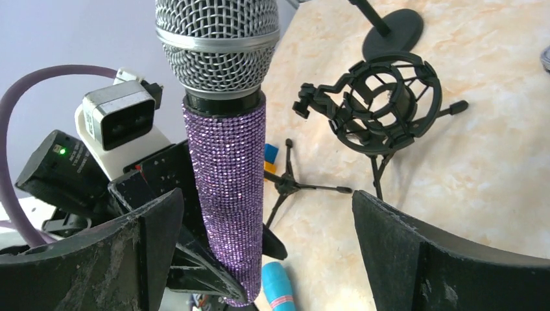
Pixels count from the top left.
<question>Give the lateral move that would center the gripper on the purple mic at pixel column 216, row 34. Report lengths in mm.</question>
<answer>Left: 16 mm.</answer>
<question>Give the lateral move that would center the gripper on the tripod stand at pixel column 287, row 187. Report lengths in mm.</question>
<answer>Right: 27 mm.</answer>
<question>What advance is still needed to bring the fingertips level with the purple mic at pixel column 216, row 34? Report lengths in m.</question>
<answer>0.015 m.</answer>
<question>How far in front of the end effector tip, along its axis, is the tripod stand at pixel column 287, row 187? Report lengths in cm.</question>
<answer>20.8 cm.</answer>
